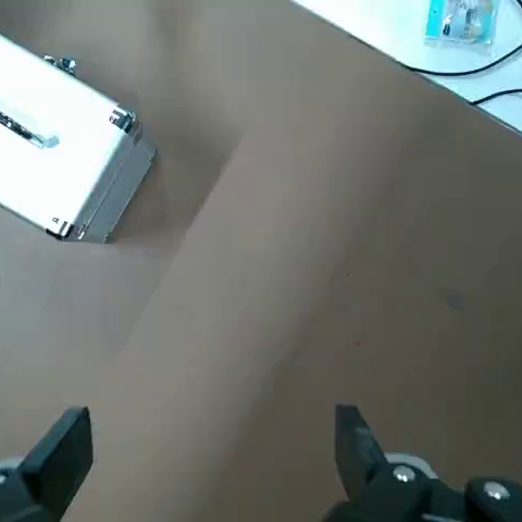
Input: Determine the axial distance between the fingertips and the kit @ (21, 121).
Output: 0.30 m more.
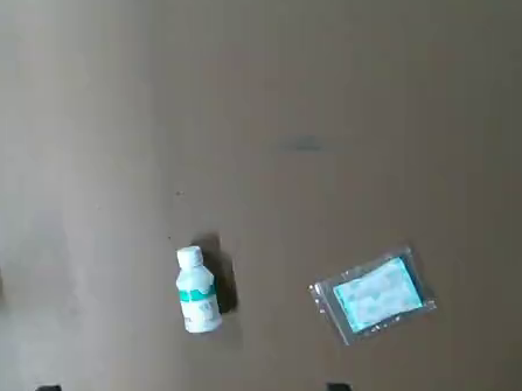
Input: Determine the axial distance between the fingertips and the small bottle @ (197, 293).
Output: 0.37 m more.
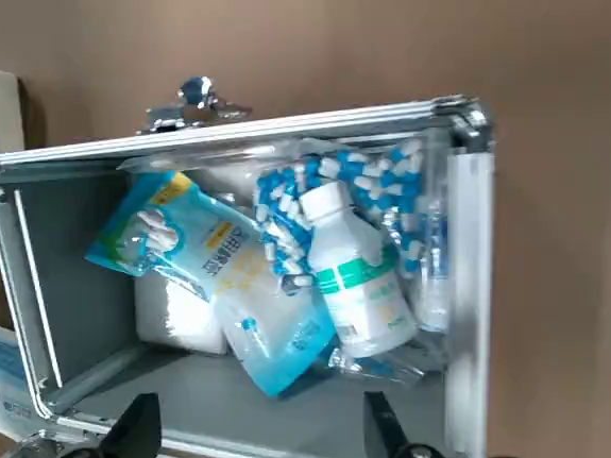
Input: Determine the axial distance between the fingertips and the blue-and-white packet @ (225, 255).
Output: 0.12 m more.
